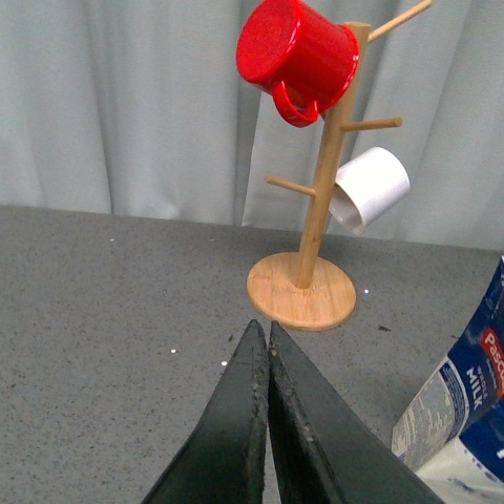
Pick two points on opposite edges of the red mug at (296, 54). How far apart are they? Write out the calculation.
Physical size ~ 6.9 cm
Edge pixels: (265, 91), (327, 19)
Apparent size = sqrt((327 - 265)**2 + (91 - 19)**2) = 95 px
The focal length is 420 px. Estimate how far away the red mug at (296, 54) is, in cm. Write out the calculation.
Distance from the camera = focal length * physical size / apparent size = 420 * 6.9 / 95 = 30.5 cm
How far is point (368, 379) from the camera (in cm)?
41.2
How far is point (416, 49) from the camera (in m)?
0.459
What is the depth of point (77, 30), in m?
0.494
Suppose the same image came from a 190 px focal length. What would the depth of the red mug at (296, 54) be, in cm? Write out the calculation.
Distance from the camera = focal length * physical size / apparent size = 190 * 6.9 / 95 = 13.8 cm
